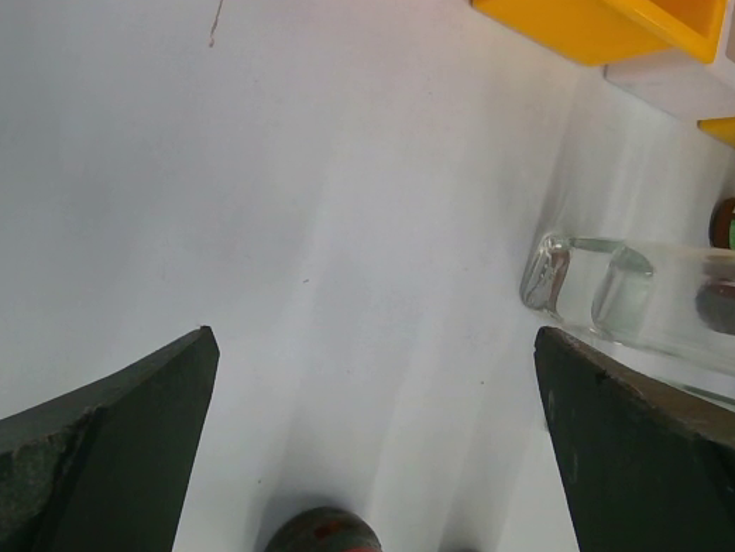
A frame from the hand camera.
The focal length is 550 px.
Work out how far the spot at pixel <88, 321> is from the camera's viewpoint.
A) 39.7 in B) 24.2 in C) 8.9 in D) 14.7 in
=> C) 8.9 in
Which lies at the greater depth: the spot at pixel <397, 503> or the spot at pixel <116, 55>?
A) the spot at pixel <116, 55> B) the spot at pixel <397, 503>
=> B) the spot at pixel <397, 503>
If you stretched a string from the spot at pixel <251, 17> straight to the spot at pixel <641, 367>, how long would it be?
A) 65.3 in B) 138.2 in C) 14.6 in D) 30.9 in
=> C) 14.6 in
